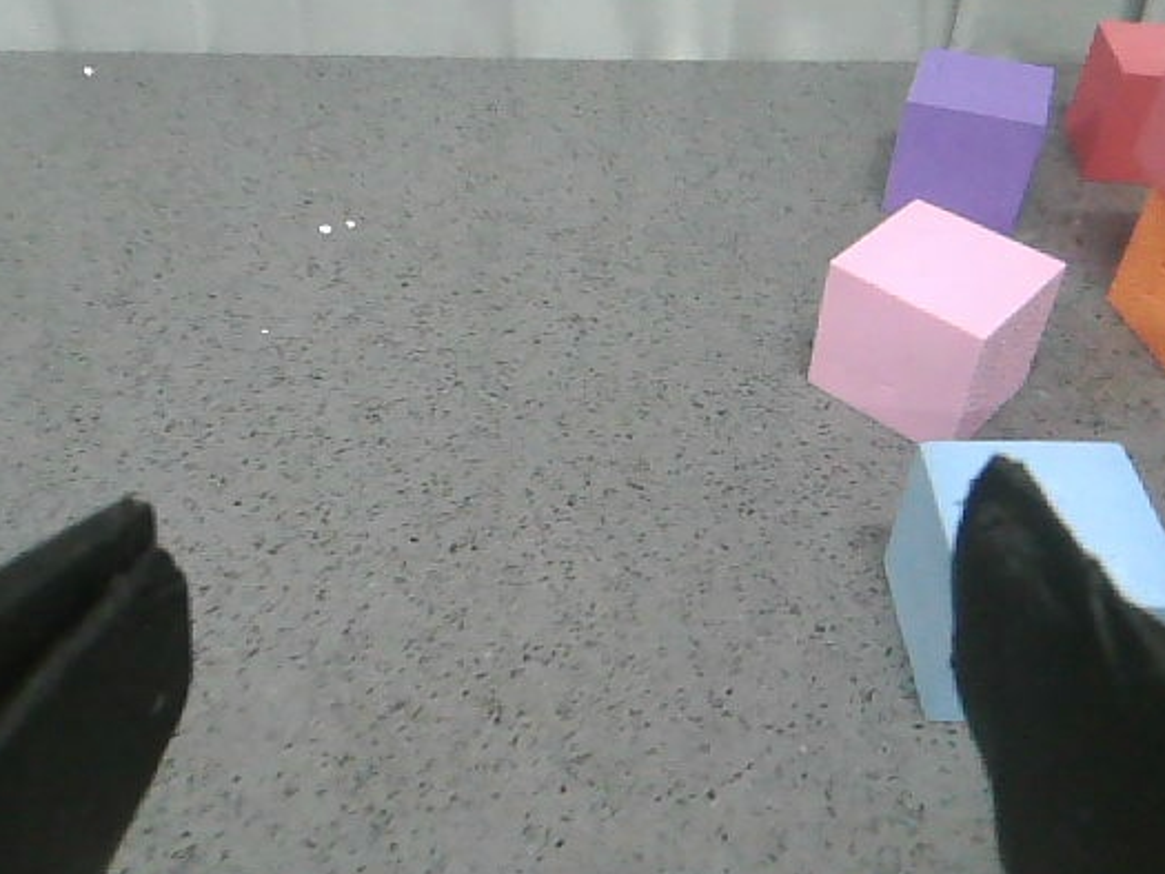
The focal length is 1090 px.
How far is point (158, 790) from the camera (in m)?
0.303
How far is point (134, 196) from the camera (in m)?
0.529
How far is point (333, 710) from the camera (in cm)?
32.2
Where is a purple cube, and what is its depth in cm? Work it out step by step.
Position in the image: (979, 112)
Endpoints: (900, 126), (1039, 152)
Size in pixels = sqrt((1039 - 900)**2 + (152 - 126)**2) = 141 px
Real size ~ 6.0 cm
Distance from the camera = focal length * real size / size in pixels = 1090 * 6.0 / 141 = 46.4 cm
